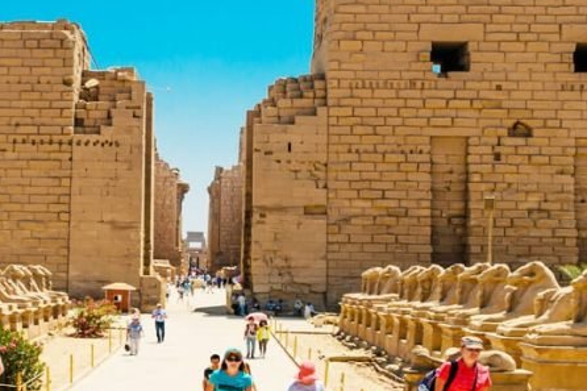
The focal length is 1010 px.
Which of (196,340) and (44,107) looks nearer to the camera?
(196,340)

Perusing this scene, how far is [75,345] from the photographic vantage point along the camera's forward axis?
19.1 metres

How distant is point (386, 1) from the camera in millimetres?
28027

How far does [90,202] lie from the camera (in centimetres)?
2805

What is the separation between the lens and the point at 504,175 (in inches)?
1107

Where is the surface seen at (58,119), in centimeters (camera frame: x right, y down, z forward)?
(-666, -216, 2818)

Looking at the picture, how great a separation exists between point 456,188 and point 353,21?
5437 millimetres

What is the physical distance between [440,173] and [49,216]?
11.0 meters

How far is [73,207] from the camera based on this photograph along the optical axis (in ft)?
91.9

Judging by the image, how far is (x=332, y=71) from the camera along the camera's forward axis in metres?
27.9

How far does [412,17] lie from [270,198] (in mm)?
6351

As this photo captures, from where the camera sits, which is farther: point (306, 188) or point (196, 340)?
point (306, 188)

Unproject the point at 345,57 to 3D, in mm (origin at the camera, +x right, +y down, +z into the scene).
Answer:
(1416, -3798, 27861)

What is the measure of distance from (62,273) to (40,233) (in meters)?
1.28

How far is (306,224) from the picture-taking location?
2763cm

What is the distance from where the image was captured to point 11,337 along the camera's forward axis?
1216 centimetres

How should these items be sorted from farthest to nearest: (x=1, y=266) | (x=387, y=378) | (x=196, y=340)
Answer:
(x=1, y=266)
(x=196, y=340)
(x=387, y=378)

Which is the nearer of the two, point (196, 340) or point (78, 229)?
point (196, 340)

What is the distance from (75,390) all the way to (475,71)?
18172 mm

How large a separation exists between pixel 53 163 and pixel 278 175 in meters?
6.39

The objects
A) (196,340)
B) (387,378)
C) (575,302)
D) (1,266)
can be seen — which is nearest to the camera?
(575,302)

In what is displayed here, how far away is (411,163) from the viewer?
91.4ft

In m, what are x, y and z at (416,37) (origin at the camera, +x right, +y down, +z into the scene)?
(3.38, -4.36, 28.13)
